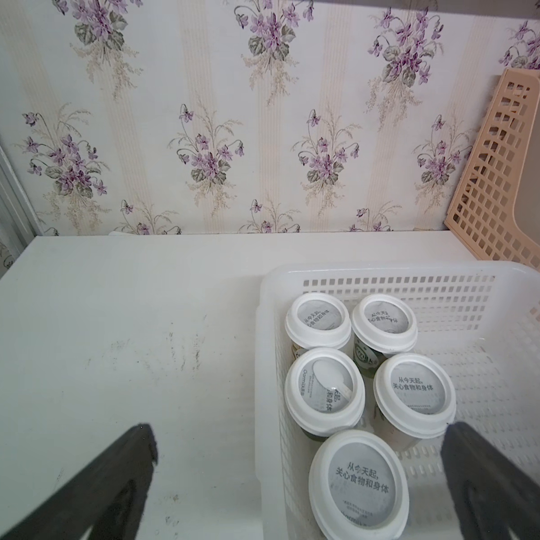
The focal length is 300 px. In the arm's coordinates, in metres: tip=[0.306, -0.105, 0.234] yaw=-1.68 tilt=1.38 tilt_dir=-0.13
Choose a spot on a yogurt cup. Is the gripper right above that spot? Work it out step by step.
Yogurt cup: at (358, 484)
Spot straight below the gripper: below the image
Gap right in the image ≈ 0.053 m
Gap up in the image ≈ 0.038 m
Image right, in the arm's axes = (cos(yaw), sin(yaw)) = (cos(-1.68), sin(-1.68)) = (-0.109, -0.994)
Image up, in the arm's axes = (-sin(yaw), cos(yaw)) = (0.994, -0.109)
Move = gap right × image right + gap up × image up = 0.053 × (-0.109, -0.994) + 0.038 × (0.994, -0.109) = (0.032, -0.057) m
New position = tip + move = (0.306, -0.105) + (0.032, -0.057) = (0.338, -0.162) m
Distance to move = √(0.032² + (-0.057)²) = 0.065 m
Lined up (within 0.02 m)? 0.065 ≥ 0.02, so no
